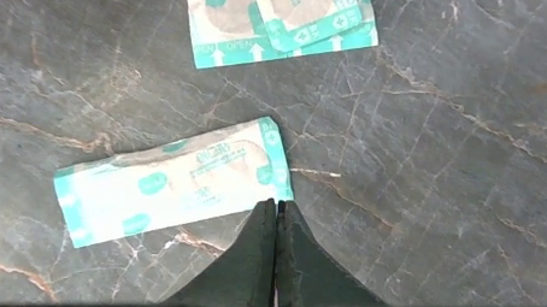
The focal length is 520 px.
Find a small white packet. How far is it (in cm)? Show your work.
Position in the image: (196, 179)
Edges: (63, 212), (285, 156)
Size in the image = √((285 − 63)² + (212 − 156)²) = 229 px
Real size ≈ 8.8 cm
Depth = focal length × real size / size in the image = 520 × 8.8 / 229 = 20.0 cm
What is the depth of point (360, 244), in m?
0.19
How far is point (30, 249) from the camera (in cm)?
20.9
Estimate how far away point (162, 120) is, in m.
0.19
